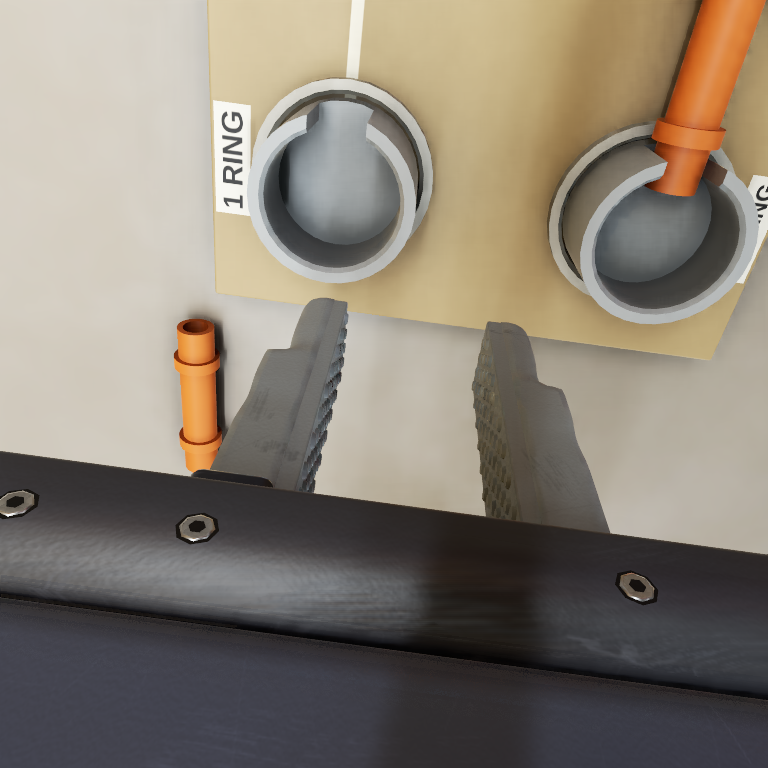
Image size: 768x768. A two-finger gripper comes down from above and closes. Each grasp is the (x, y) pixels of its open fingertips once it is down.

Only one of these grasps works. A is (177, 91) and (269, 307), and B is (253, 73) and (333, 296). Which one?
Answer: B

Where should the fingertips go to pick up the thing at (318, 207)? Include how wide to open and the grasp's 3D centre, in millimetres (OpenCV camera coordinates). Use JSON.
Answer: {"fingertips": [[242, 114], [442, 227]], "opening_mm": 72, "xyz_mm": [-12, -68, 202]}

